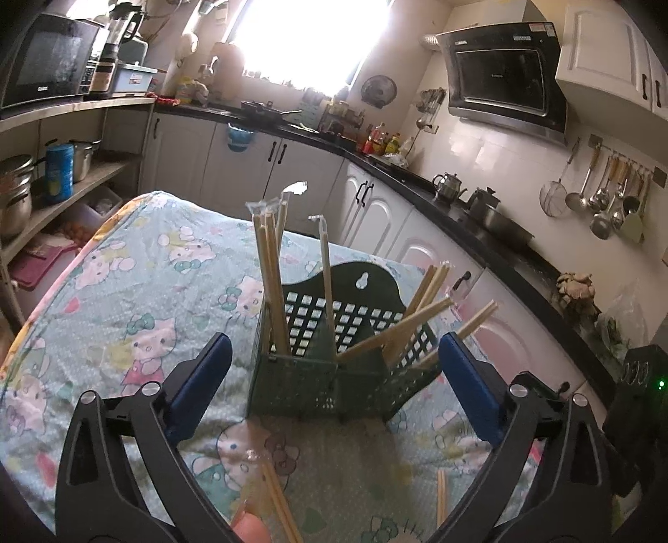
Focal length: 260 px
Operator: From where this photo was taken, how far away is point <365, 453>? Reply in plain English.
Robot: 22.6 centimetres.
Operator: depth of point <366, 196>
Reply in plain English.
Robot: Looks like 123.8 centimetres.
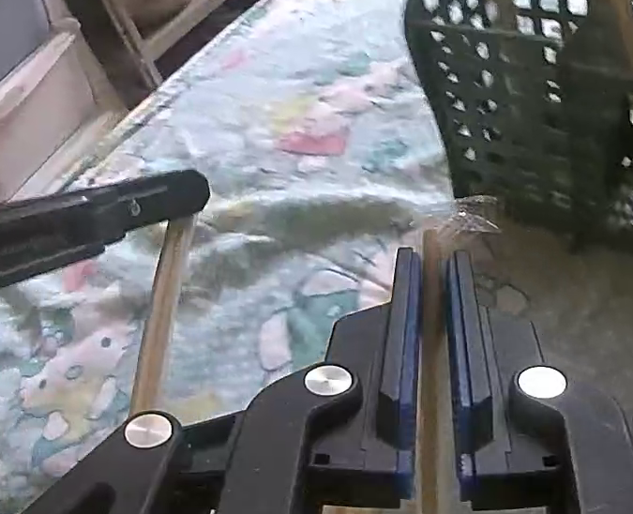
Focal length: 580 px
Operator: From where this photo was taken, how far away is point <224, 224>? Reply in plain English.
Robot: 33.1 centimetres.
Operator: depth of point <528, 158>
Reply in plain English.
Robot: Looks like 22.2 centimetres.
